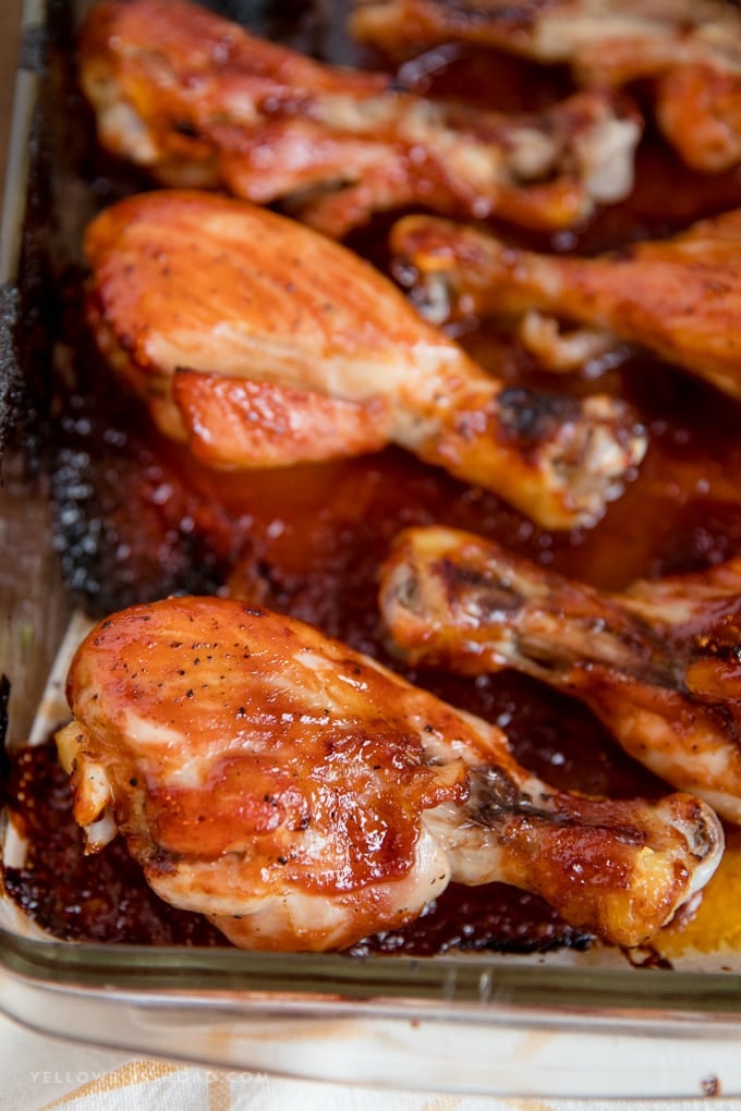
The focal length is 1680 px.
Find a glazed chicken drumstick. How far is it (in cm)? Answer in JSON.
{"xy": [338, 789], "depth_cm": 31.5}
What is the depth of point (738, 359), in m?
0.372
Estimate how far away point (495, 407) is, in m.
0.373
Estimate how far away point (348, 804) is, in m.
0.316
